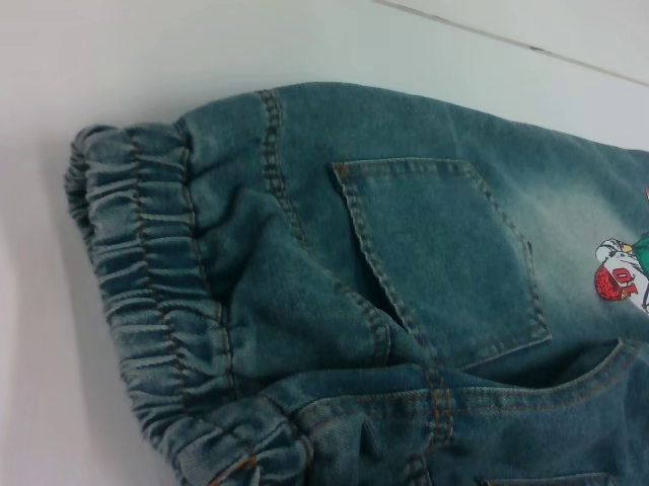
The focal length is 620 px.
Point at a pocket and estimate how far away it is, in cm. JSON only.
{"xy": [449, 258], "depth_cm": 32.4}
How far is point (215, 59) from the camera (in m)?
0.303
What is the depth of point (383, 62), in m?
0.377
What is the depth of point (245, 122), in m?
0.266
